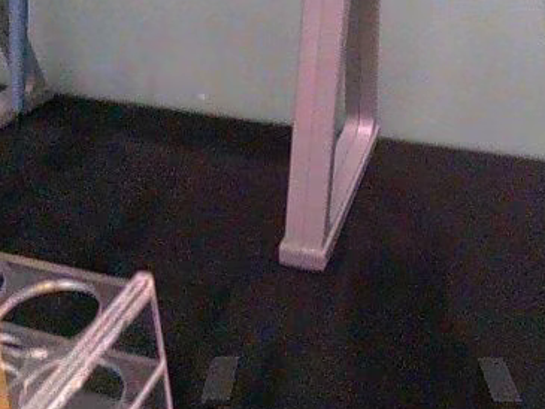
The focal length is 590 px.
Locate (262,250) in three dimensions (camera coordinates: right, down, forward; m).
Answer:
(-0.005, 0.025, 0.330)

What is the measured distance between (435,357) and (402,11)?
25.1cm

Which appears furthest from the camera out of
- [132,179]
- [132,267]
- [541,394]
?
[132,179]

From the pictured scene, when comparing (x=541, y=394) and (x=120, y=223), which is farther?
(x=120, y=223)

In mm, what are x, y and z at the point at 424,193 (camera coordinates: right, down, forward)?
(100, -7, 379)

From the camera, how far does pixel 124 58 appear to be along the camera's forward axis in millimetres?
495

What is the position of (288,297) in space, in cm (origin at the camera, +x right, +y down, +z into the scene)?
(0.9, 4.6, 29.5)

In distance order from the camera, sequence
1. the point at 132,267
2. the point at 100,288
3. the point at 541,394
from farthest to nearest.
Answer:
the point at 132,267 → the point at 541,394 → the point at 100,288

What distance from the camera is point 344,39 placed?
0.912 ft

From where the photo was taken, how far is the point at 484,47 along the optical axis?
1.305 feet

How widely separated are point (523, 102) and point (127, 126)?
0.300 meters

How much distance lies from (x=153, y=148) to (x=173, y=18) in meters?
0.108

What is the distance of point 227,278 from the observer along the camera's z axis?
0.309 meters

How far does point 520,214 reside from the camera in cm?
35.7

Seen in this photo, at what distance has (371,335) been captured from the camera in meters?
0.273

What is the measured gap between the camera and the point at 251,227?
348 millimetres

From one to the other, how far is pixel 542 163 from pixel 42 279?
34.9 centimetres

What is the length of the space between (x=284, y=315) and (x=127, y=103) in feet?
0.951

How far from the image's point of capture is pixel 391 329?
0.275m

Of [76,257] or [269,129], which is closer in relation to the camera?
[76,257]

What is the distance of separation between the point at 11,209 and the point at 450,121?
0.304 m

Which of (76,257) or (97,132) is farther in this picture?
(97,132)

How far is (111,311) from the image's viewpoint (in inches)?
7.09
